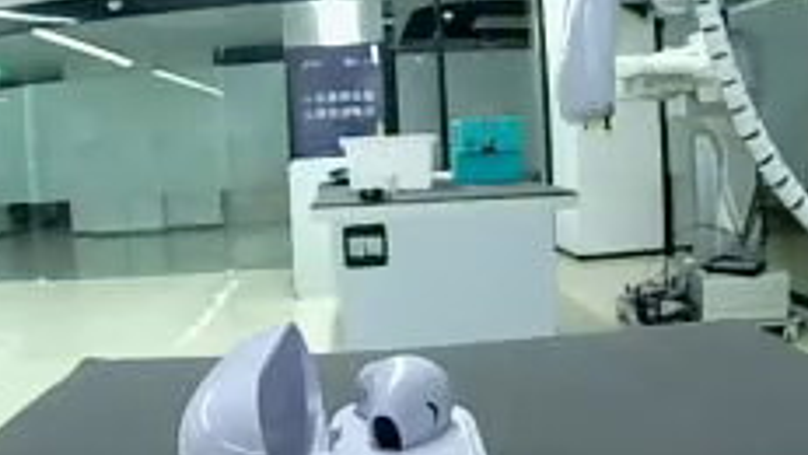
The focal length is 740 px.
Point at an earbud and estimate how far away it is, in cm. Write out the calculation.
Pixel: (400, 390)
Opposite edges: (355, 402), (449, 402)
Span in pixels = 449 - 355 = 94 px
Actual span ≈ 1.5 cm
Depth = focal length · actual span / span in pixels = 740 · 1.5 / 94 = 11.8 cm
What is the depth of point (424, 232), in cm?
265.6
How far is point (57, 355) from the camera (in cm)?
305.2
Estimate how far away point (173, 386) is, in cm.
64.5
